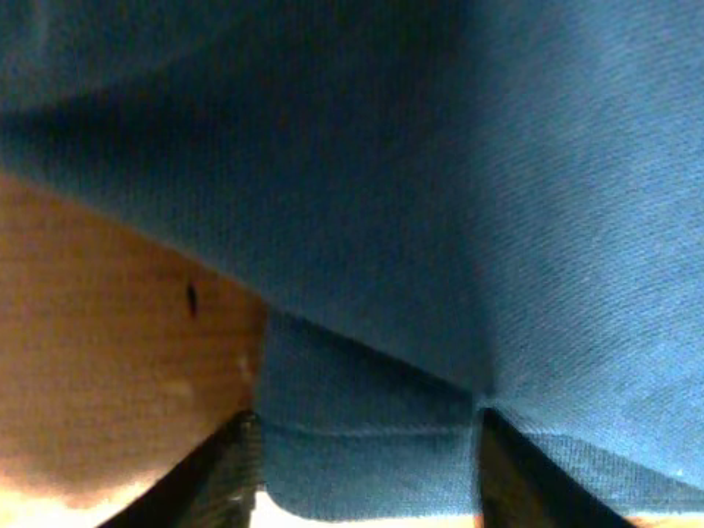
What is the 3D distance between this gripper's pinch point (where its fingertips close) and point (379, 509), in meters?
0.017

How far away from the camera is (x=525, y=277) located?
0.288 ft

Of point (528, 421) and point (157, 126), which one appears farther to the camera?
point (528, 421)

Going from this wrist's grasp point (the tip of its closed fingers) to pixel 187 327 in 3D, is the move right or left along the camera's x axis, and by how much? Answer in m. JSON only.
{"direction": "left", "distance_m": 0.031}

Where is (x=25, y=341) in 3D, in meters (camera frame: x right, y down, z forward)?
(-0.055, 0.013, 0.081)

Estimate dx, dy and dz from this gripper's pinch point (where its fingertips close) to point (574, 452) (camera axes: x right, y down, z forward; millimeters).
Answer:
(48, 7, 6)

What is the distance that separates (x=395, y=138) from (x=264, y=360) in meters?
0.047

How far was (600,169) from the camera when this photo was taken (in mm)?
85

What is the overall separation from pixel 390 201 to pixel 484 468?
45 mm

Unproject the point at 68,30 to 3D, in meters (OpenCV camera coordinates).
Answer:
(-0.040, -0.033, 0.067)

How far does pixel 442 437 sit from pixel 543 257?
0.040 metres

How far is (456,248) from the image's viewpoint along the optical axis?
86 millimetres

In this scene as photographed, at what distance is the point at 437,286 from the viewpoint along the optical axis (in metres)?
0.087

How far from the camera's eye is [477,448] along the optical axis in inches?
2.95

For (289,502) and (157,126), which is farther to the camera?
(289,502)

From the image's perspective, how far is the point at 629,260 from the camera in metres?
0.090

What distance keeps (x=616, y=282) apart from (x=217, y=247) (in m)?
0.074

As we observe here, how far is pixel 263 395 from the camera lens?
0.299 feet

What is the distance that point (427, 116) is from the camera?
8.0 centimetres

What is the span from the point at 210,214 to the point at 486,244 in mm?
48

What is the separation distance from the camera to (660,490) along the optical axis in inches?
4.24

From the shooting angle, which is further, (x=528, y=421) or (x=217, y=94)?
(x=528, y=421)

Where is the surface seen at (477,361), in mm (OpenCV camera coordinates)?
(24, 19, 91)

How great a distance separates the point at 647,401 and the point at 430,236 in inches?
2.33
